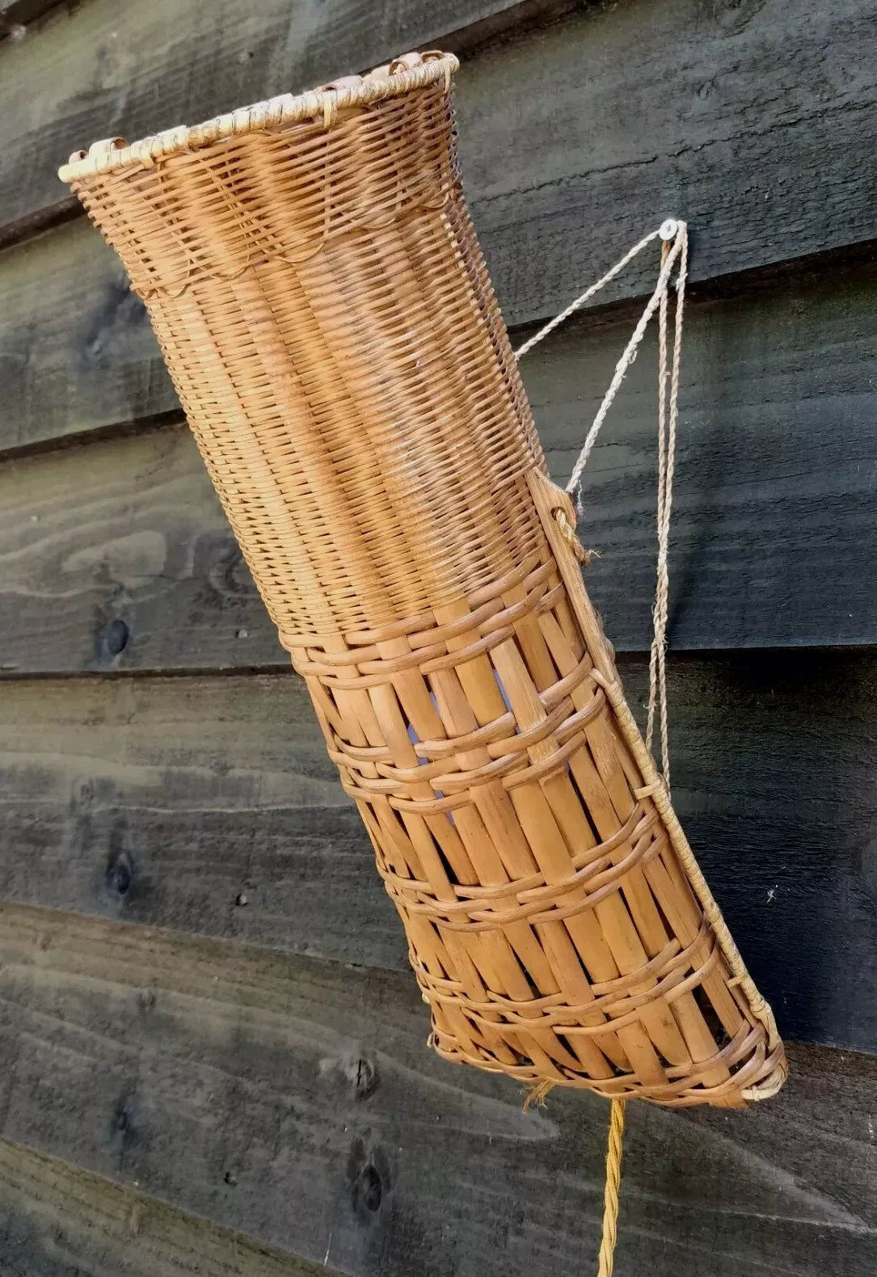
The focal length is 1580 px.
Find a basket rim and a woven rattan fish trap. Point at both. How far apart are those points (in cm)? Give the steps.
Basket rim: at (268, 115), depth ~ 67.7 cm
Woven rattan fish trap: at (429, 583), depth ~ 75.7 cm
Offset across the image ~ 20.9 cm
Depth offset = 75.7 - 67.7 = 8.0 cm
Straight-line distance = sqrt(offset across the image**2 + depth offset**2) = sqrt(20.9**2 + 8.0**2) = 22.4 cm
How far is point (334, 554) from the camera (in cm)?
76.0
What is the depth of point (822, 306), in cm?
95.4
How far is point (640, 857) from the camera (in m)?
0.797
